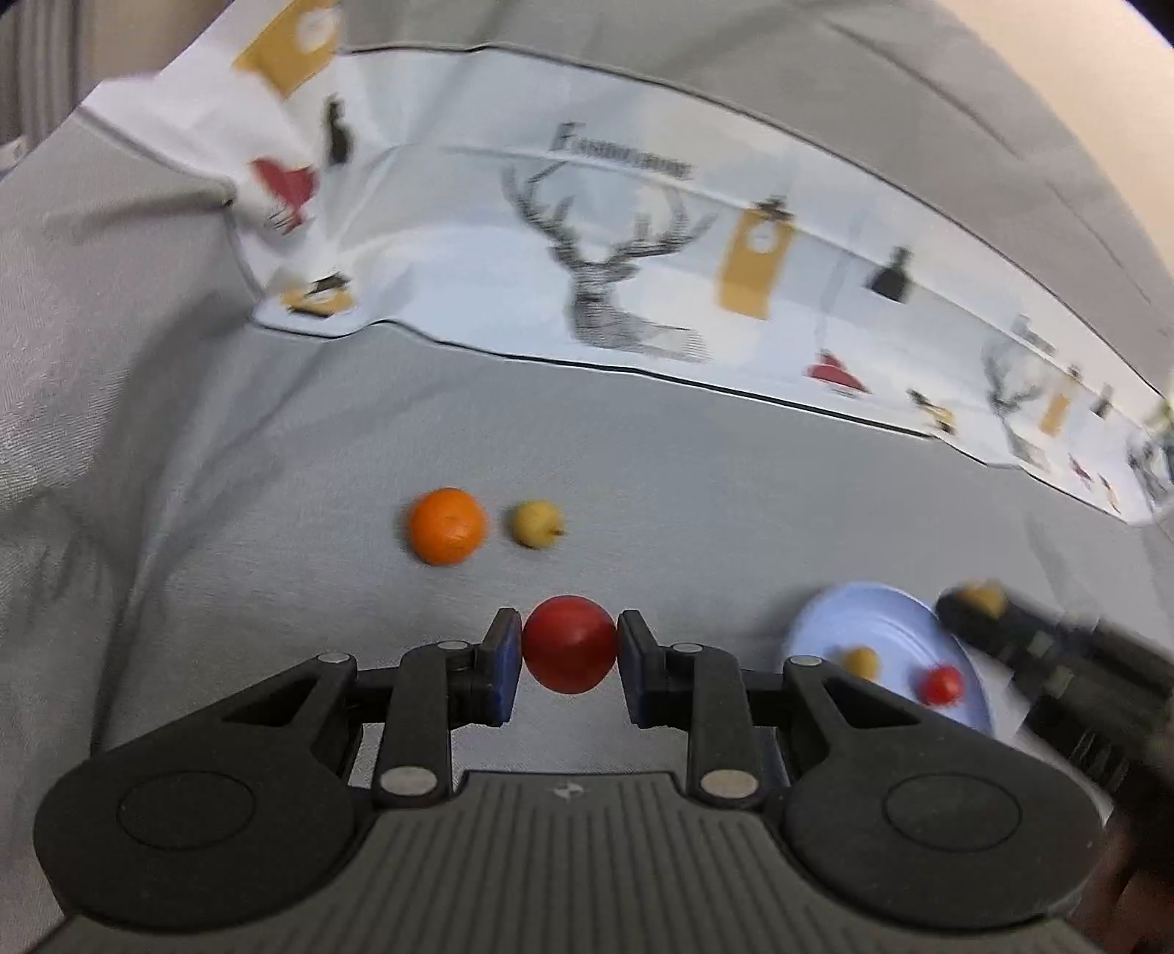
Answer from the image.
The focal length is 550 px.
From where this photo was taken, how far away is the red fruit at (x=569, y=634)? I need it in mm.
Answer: 147 mm
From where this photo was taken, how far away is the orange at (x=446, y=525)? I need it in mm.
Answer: 260 mm
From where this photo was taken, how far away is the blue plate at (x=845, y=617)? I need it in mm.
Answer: 316 mm
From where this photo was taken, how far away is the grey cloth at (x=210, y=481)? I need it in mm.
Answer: 261 mm
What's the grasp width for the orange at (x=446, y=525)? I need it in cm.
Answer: 3.9 cm
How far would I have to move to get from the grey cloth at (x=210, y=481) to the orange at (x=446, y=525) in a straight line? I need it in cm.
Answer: 14.6 cm
